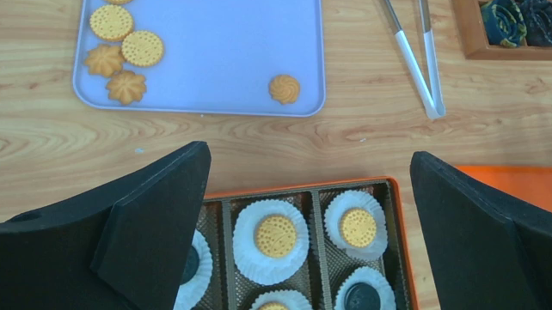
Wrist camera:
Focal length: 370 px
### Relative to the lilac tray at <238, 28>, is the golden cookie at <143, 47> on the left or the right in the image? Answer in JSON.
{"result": "left"}

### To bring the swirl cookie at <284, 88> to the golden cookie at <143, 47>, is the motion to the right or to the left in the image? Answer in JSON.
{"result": "left"}

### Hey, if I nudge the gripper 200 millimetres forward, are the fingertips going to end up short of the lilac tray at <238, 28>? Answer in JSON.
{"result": true}

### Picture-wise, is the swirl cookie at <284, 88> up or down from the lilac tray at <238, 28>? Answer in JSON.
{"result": "down"}

